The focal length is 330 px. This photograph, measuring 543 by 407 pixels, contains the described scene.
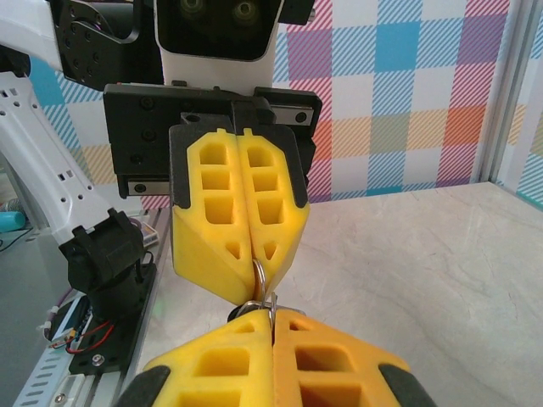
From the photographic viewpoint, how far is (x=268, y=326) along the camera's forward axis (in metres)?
0.08

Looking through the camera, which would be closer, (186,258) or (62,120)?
(186,258)

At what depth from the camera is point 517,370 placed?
355mm

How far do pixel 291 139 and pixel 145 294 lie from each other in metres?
0.43

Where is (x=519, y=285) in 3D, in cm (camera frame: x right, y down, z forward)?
(35.3, 11.3, 46.2)

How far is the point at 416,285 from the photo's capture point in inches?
18.92

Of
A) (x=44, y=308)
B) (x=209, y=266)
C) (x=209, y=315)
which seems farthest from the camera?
(x=44, y=308)

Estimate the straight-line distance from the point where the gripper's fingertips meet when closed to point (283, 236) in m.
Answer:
0.03

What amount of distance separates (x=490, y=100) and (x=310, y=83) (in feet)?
1.34

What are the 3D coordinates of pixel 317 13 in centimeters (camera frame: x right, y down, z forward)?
(9.3, -35.4, 61.2)

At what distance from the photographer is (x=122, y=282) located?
1.406 feet

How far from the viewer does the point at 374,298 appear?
465 millimetres

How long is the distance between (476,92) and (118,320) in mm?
812

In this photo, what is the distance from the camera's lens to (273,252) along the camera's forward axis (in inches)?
4.51

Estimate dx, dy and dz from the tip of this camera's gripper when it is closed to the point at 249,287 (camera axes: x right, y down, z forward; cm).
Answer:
(-0.7, -0.8, 1.4)

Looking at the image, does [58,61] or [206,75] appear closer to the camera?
[206,75]

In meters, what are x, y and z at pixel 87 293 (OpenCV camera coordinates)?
(-0.220, 0.109, 0.404)

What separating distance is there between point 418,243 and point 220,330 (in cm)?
55.9

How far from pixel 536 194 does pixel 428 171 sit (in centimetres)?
21.1

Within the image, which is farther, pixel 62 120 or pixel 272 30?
pixel 62 120

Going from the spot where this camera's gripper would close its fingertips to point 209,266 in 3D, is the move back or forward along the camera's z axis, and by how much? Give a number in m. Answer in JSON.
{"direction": "forward", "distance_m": 0.019}

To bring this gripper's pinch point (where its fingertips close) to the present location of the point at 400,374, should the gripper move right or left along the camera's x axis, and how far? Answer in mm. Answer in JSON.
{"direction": "right", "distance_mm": 23}

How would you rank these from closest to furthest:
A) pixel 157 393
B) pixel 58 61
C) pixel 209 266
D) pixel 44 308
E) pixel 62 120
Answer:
pixel 157 393
pixel 209 266
pixel 58 61
pixel 44 308
pixel 62 120

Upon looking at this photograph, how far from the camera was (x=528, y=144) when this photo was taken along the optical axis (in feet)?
2.25

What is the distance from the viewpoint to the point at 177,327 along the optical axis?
17.50 inches

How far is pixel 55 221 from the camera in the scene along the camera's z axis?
0.38 meters

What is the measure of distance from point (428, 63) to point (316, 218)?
393mm
